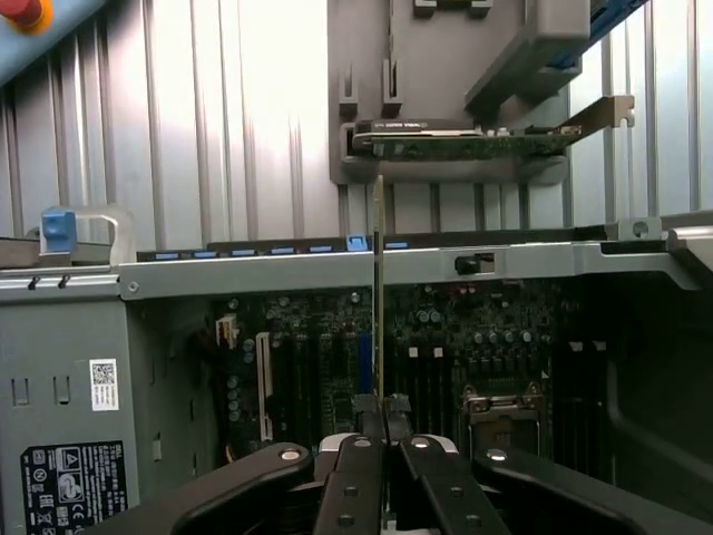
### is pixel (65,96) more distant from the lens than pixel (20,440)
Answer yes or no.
yes

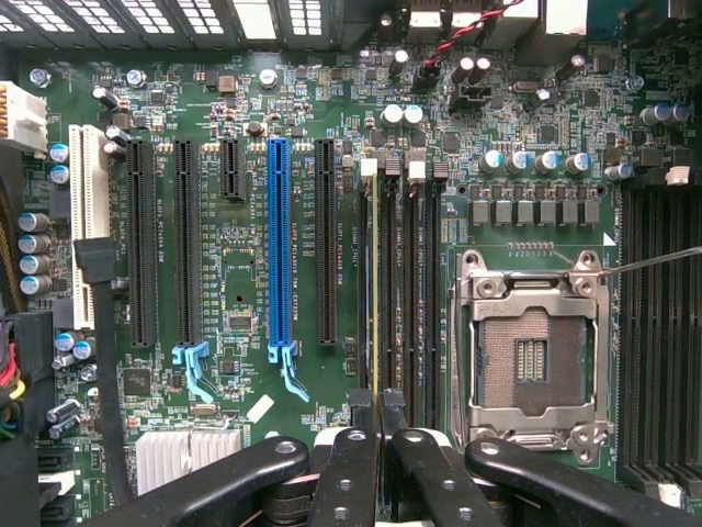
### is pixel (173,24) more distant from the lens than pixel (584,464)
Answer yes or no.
no

